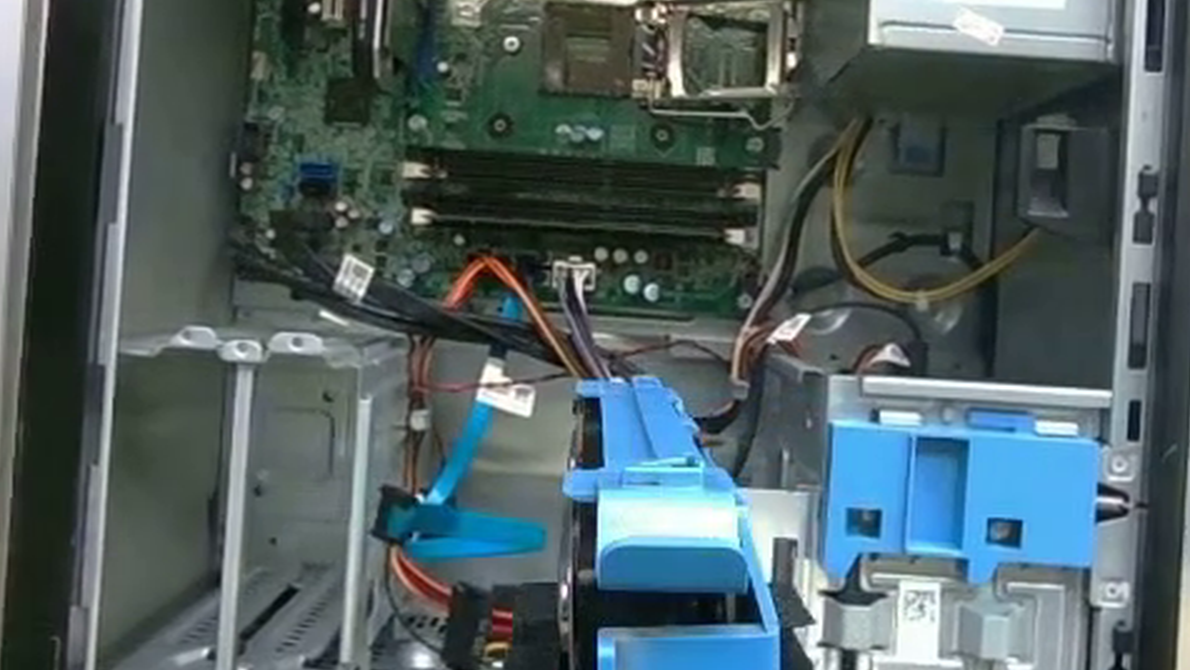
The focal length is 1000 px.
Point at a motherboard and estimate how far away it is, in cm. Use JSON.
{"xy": [528, 18], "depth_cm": 46.0}
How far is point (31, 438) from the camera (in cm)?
30.3
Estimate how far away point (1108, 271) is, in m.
0.313
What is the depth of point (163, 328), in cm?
39.1
